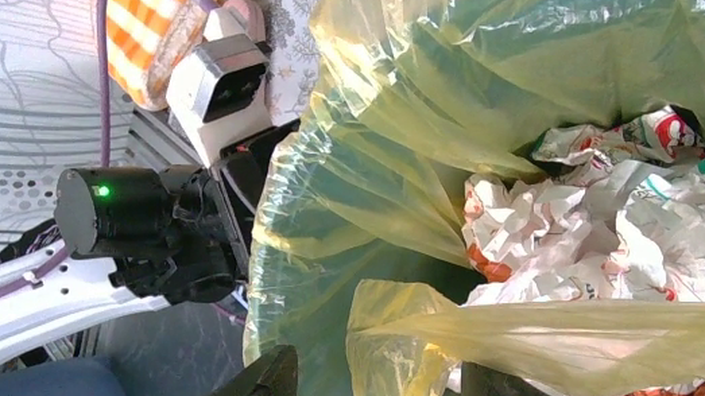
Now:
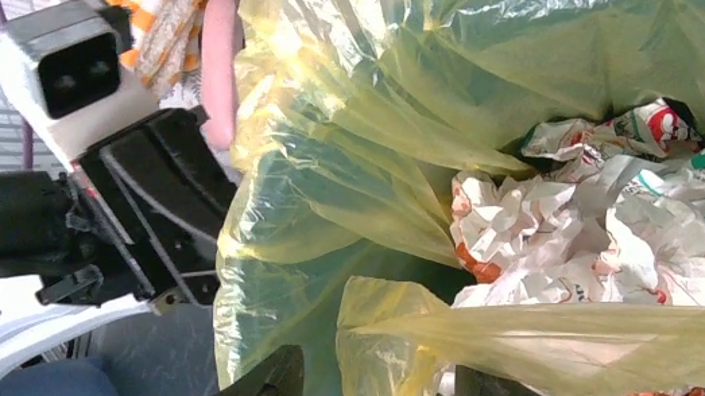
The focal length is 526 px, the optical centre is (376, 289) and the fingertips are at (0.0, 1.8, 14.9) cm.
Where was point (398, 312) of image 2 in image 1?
[406, 313]
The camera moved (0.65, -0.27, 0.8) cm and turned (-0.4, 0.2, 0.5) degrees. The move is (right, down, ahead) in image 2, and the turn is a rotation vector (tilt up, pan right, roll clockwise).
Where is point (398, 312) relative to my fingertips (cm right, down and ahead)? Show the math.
Same point in image 1: (406, 313)
Lens distortion: small
Without the rotation = (406, 313) rotated by (0.4, -0.2, -0.5) degrees = (404, 309)
Disparity in x = 404 - 398 = 6 px, too small to triangulate
Estimated depth ~ 14.5 cm
Right of the camera = (x - centre x) * depth / focal length = (398 - 376) * 14.5 / 526 = 0.6 cm
Down from the camera = (y - centre y) * depth / focal length = (312 - 289) * 14.5 / 526 = 0.6 cm
Offset = (right, down, depth) - fingertips = (0.6, 0.6, 14.5) - (0.0, 1.8, 14.9) = (0.6, -1.2, -0.4) cm
Would the fingertips close on that exact spot? maybe
